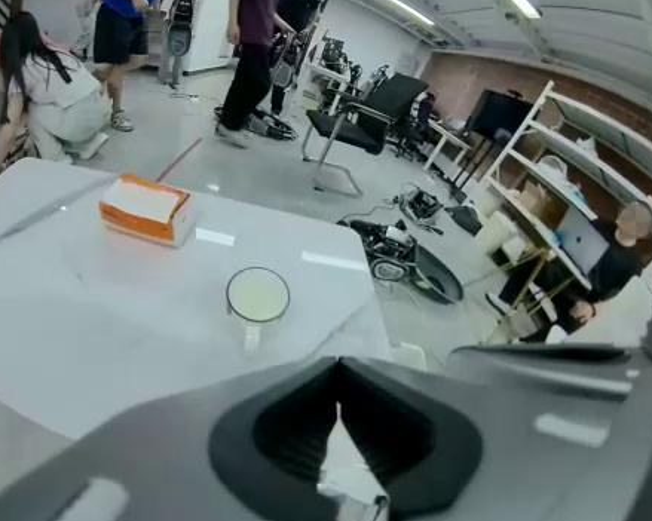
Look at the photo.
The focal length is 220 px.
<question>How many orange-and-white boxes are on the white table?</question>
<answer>One</answer>
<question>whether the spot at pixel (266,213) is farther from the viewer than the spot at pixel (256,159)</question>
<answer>nope</answer>
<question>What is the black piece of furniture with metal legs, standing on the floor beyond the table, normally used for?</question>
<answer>Sitting on</answer>
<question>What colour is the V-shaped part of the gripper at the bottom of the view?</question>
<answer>Black</answer>
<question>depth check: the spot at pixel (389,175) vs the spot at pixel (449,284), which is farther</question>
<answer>the spot at pixel (389,175)</answer>
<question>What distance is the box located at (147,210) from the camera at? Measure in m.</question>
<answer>about 0.29 m</answer>
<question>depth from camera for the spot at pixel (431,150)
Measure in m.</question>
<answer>about 3.85 m</answer>
